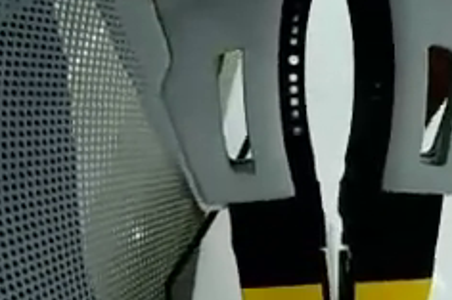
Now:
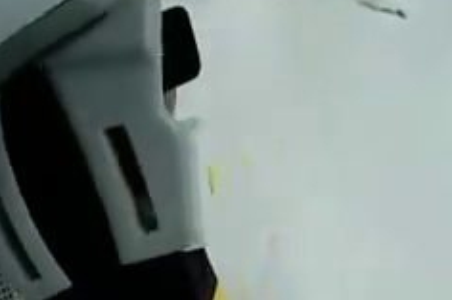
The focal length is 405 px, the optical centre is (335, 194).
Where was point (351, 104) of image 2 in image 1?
out of view
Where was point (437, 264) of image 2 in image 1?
out of view
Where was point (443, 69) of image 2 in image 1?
out of view
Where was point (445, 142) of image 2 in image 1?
out of view
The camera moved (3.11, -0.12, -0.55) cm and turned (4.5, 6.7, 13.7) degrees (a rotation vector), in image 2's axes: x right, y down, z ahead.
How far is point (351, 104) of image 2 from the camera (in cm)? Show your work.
In image 1: out of view, so can't triangulate
Depth by eye ~ 44.3 cm
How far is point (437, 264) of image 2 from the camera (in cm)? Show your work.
In image 1: out of view, so can't triangulate
Depth by eye ~ 29.7 cm
